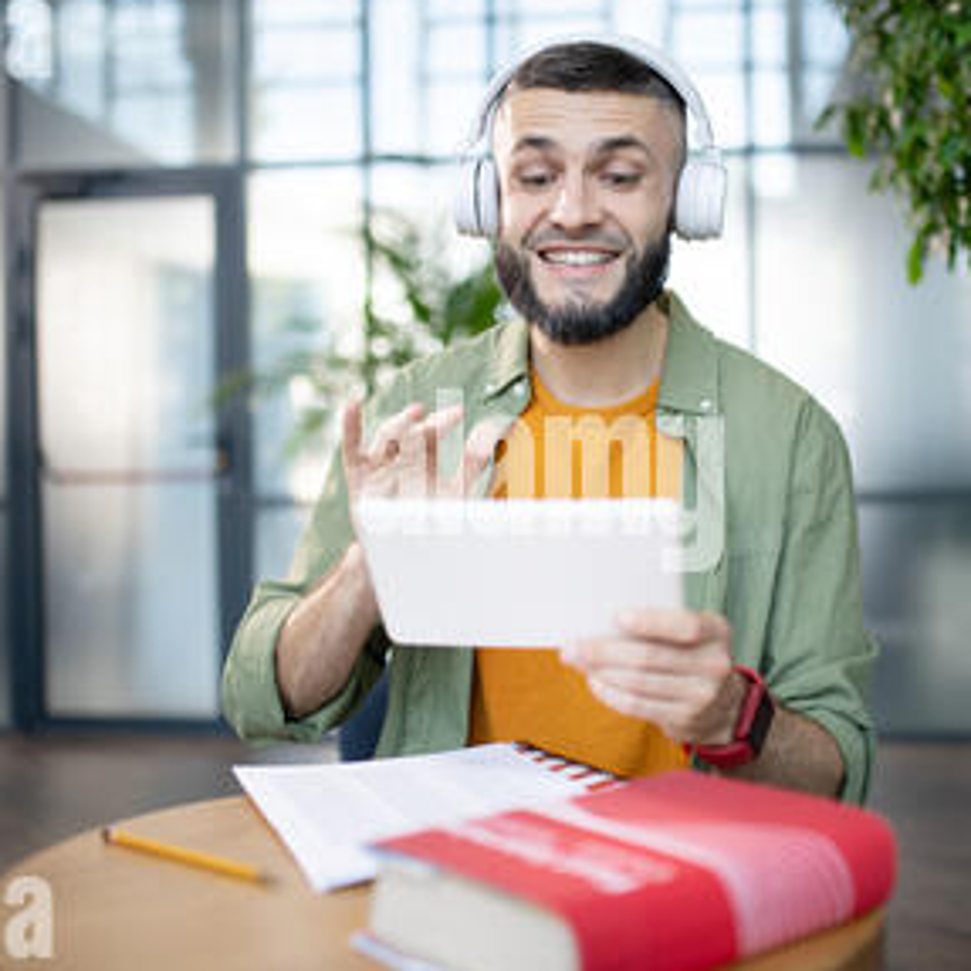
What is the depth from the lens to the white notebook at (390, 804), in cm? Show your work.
Edge pixels: (256, 809), (611, 779)
Physical size across the line of sight ≈ 26.8 cm
Size in pixels = √((611 - 256)² + (809 - 779)²) = 356 px
Focal length ≈ 1250 px
Distance from the camera = focal length × physical size / size in pixels = 1250 × 26.8 / 356 = 94.1 cm
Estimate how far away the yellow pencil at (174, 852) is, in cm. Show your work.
Edge pixels: (101, 832), (269, 881)
Physical size across the line of sight ≈ 12.3 cm
Size in pixels = √((269 - 101)² + (881 - 832)²) = 175 px
Distance from the camera = focal length × physical size / size in pixels = 1250 × 12.3 / 175 = 87.9 cm
